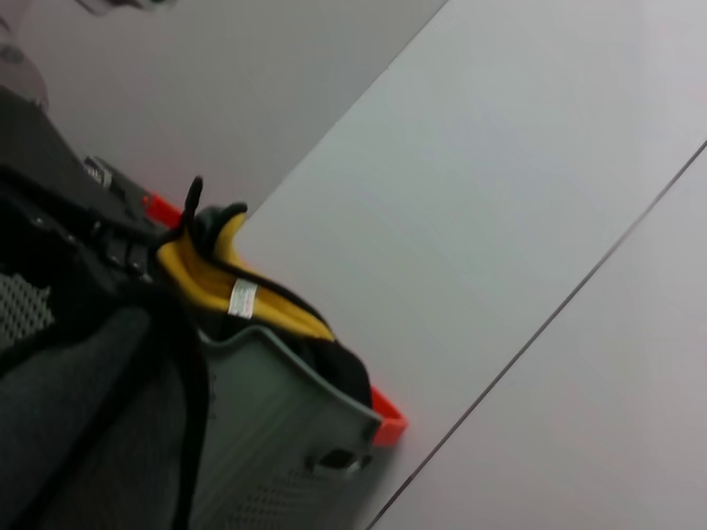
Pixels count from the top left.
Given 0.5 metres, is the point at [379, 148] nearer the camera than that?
No

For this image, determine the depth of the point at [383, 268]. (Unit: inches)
29 inches

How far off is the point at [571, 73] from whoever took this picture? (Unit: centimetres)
75 centimetres

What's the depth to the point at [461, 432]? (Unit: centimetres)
64 centimetres

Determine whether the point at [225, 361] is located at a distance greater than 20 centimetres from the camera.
Yes

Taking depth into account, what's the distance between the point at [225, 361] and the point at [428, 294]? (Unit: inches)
11 inches

